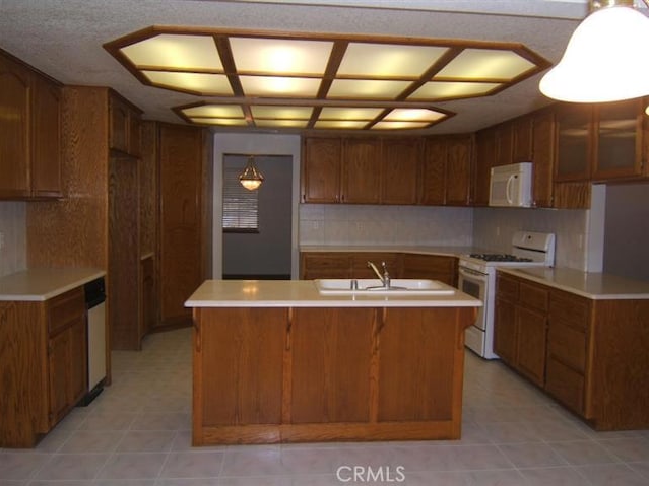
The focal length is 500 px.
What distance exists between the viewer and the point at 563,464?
8.99 ft

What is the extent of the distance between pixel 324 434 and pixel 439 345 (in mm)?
860

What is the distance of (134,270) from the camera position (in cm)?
465

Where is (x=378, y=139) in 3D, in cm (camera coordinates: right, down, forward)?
(64, -123, 590)

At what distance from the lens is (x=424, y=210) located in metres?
6.35

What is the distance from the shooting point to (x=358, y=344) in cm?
293

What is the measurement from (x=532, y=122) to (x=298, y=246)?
3.09 meters

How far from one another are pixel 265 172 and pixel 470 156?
453 centimetres

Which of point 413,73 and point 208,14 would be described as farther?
point 413,73

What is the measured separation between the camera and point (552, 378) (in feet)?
11.7

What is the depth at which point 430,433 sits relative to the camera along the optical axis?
9.74ft

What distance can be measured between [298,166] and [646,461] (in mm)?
4455

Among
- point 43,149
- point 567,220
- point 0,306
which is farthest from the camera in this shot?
point 567,220

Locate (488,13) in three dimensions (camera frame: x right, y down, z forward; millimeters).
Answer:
(733, -1029, 2225)

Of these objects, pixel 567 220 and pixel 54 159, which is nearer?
pixel 54 159

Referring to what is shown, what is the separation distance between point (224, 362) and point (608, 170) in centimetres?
284

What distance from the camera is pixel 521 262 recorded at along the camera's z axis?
4.56 metres

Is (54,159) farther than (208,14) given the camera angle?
Yes

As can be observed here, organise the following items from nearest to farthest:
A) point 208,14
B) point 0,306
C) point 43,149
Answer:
point 208,14
point 0,306
point 43,149

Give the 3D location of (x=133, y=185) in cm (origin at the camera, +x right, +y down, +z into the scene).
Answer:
(-183, -55, 476)

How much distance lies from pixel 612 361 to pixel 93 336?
11.3 feet

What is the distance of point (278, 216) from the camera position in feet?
30.8

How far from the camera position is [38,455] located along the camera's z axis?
2735mm
